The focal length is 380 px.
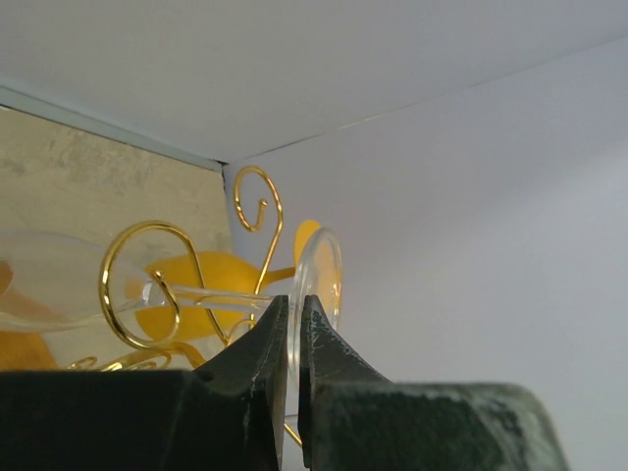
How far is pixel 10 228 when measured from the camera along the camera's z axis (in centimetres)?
41.6

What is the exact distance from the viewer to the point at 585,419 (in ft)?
2.006

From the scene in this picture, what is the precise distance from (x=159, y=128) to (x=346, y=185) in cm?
35.5

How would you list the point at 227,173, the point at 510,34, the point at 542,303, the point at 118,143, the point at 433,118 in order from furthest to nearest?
the point at 227,173, the point at 433,118, the point at 542,303, the point at 118,143, the point at 510,34

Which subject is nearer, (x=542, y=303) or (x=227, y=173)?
(x=542, y=303)

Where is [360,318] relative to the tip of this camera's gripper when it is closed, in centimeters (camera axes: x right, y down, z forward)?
(8.9, 12.9, 59.0)

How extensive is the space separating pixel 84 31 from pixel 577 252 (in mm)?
745

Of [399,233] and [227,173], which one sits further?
[227,173]

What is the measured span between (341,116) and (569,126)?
38.3 cm

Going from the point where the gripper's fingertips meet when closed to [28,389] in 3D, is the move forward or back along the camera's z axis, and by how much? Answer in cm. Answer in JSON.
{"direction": "back", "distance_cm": 11.6}

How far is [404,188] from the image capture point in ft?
2.359

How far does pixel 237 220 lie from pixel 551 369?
655 millimetres

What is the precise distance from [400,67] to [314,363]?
584 mm

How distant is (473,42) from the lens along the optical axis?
535 mm

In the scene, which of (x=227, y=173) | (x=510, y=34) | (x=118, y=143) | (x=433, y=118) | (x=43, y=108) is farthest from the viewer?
(x=227, y=173)

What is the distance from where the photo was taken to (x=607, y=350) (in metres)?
0.603

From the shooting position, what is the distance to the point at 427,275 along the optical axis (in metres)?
0.700

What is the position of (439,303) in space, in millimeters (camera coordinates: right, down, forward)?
(218, 118, 691)

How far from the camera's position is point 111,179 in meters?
0.553

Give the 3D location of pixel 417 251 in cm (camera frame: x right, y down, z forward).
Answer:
(18.3, 2.4, 70.7)

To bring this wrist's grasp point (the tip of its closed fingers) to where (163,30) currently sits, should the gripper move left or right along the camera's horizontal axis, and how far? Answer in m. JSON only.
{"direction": "left", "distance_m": 0.163}

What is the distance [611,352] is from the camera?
23.66 inches

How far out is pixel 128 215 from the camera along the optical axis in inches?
22.37

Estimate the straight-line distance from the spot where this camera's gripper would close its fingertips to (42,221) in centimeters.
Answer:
44.4

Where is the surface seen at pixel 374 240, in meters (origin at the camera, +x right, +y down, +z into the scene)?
(0.107, 0.004, 0.736)

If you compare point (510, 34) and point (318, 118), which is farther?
point (318, 118)

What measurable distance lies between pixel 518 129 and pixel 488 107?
6.4cm
